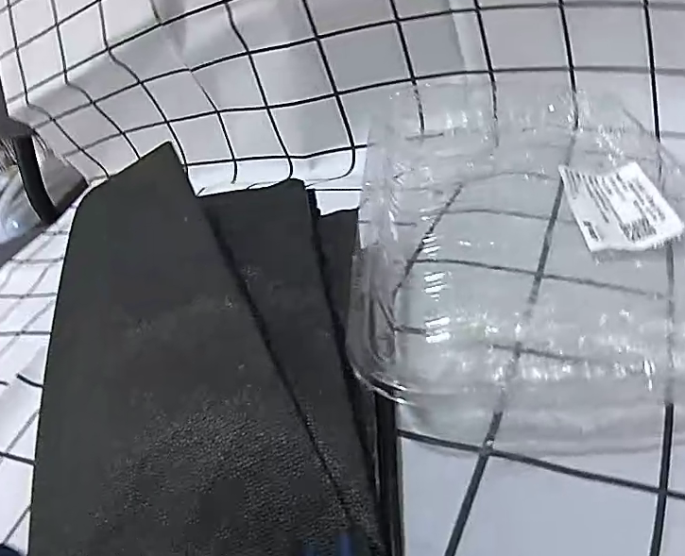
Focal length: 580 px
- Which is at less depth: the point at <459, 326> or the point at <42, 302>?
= point at <459, 326>
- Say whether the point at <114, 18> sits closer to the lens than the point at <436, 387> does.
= No
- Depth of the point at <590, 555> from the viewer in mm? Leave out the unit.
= 111
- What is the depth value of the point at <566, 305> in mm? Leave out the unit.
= 180
